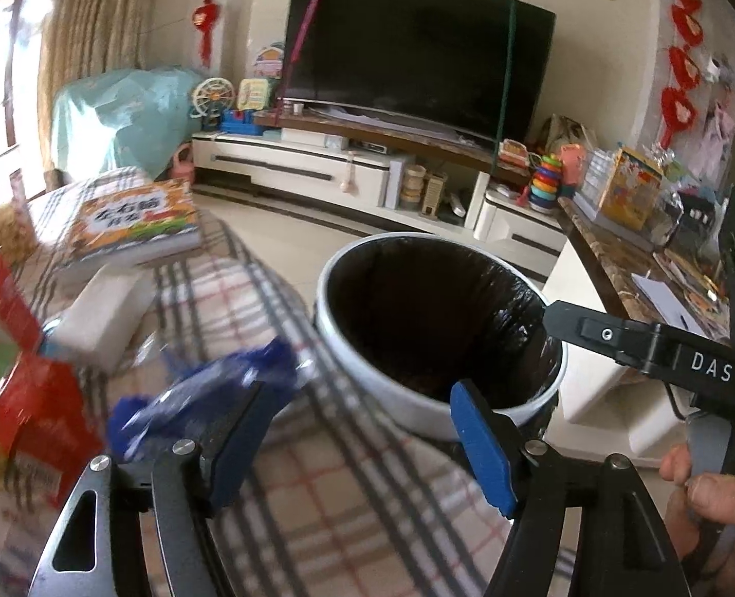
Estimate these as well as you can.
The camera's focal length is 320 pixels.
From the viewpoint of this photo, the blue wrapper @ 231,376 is 12.7cm away.
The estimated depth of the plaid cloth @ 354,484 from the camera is 14.1cm.
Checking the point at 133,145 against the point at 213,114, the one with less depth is the point at 133,145.
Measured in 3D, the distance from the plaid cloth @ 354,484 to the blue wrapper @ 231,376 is 8.1cm.
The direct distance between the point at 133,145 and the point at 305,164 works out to 93.1cm.
